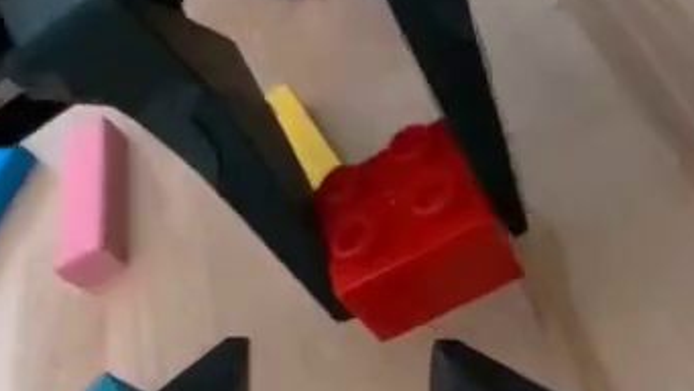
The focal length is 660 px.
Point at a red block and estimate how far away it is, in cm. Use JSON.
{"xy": [418, 245], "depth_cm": 11.6}
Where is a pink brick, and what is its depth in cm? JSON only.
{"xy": [88, 257], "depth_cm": 25.1}
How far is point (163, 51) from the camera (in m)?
0.12
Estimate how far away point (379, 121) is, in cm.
22.8
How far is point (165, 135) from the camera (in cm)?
12.4
